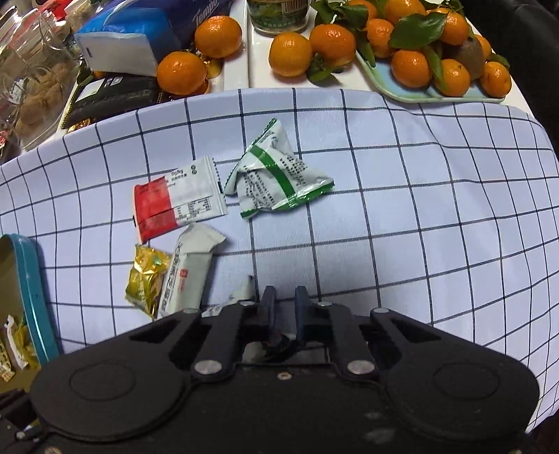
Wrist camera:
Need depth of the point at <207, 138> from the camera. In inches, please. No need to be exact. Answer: 7 inches
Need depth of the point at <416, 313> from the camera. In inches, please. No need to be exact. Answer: 6 inches
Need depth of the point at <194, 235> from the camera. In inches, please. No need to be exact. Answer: 7 inches
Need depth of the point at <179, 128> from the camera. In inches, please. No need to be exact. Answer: 7 inches
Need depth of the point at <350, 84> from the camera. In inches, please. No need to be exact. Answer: 8 inches
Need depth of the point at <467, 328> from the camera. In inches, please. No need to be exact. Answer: 6 inches
